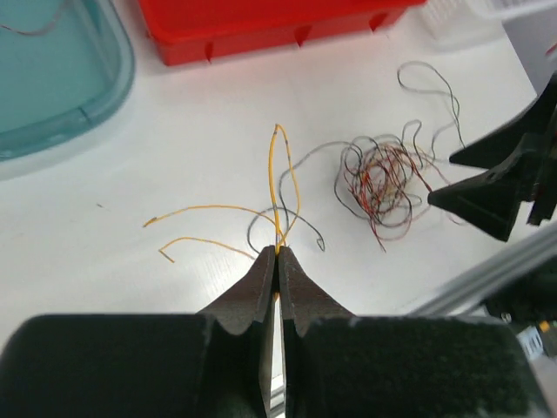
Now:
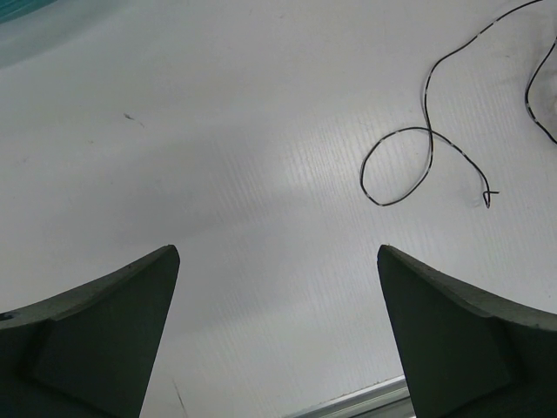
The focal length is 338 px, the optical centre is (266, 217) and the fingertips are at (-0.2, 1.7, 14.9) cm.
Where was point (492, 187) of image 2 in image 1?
[324, 239]
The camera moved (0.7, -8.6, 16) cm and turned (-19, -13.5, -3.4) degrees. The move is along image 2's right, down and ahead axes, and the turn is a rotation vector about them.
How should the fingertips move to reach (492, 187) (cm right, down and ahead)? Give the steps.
Match in image 1: (324, 239)
Lens distortion: too large to triangulate
Depth ≈ 26.5 cm
Right of the camera ≈ 18.5 cm
Down from the camera ≈ -2.5 cm
Offset = (right, down, depth) - fingertips = (18.5, -2.5, 26.5) - (-0.2, 1.7, 14.9) = (18.7, -4.2, 11.6) cm
Would the fingertips close on that exact spot? no
